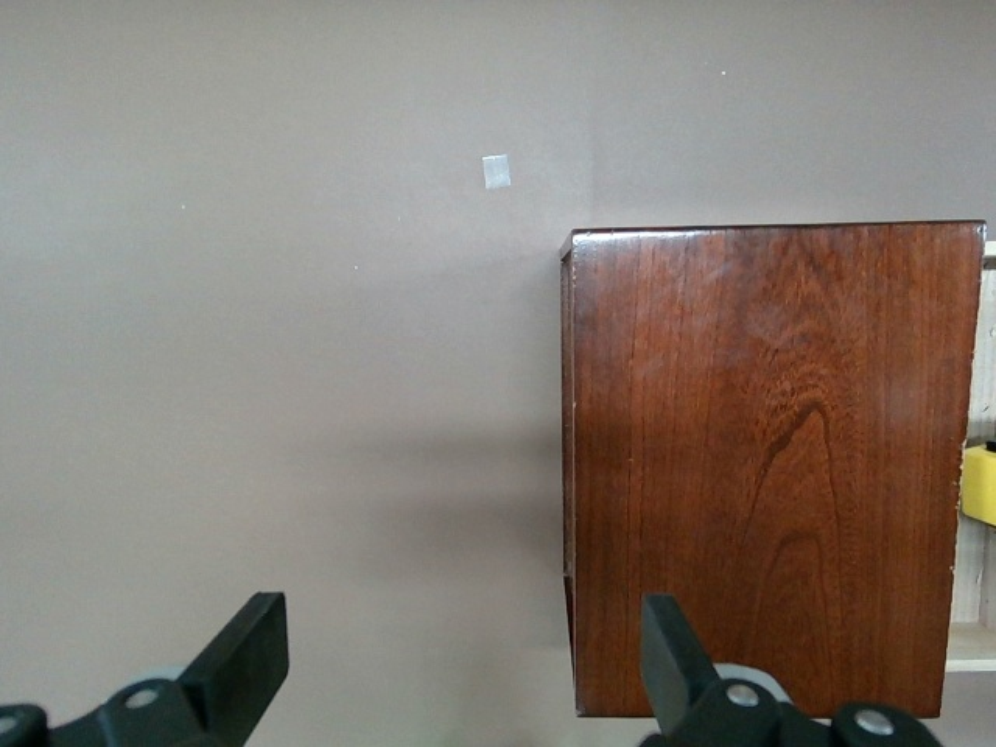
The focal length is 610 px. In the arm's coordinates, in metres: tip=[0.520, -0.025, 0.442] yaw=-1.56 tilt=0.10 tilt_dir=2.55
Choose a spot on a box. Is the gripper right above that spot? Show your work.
Box: pixel (771, 459)
Where the gripper would land: (519, 364)
Gap right in the picture ~ 0.173 m
Gap up in the picture ~ -0.034 m
Picture right, in the arm's axes = (cos(yaw), sin(yaw)) = (cos(-1.56), sin(-1.56)) = (0.011, -1.000)
Picture up, in the arm's axes = (-sin(yaw), cos(yaw)) = (1.000, 0.011)
Move = gap right * picture right + gap up * picture up = 0.173 * (0.011, -1.000) + (-0.034) * (1.000, 0.011) = (-0.032, -0.173) m
Goal = tip + move = (0.520, -0.025) + (-0.032, -0.173) = (0.488, -0.198) m
Distance to move = sqrt((-0.032)**2 + (-0.173)**2) = 0.176 m
Lined up (within 0.02 m)? 0.176 >= 0.02, so no
